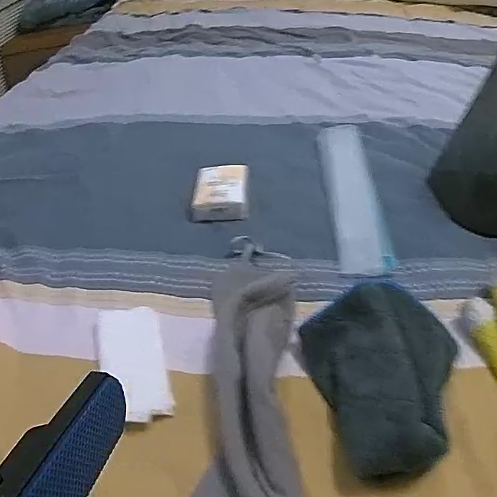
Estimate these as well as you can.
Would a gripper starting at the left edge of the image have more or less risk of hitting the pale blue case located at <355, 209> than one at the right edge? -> less
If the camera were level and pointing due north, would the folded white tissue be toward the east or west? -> west
